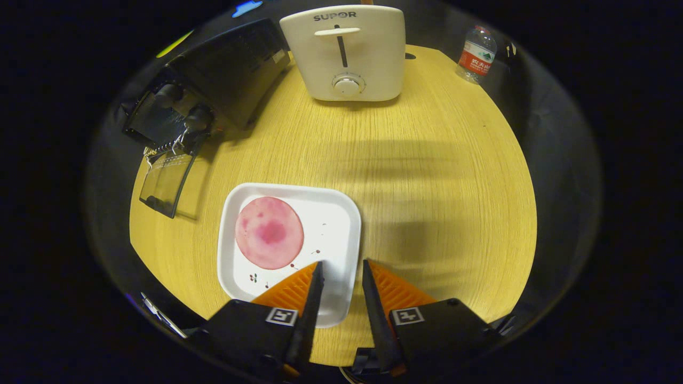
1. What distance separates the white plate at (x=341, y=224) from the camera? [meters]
It's roughly 0.163 m from the lens.
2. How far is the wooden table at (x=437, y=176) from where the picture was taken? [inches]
6.7 in, roughly.
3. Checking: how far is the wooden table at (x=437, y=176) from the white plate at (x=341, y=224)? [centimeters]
It's about 12.0 cm.
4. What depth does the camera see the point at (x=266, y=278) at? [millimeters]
I'd estimate 147 mm.
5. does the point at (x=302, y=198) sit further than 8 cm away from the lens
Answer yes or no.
yes
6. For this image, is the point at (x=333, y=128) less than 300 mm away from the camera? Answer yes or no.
yes
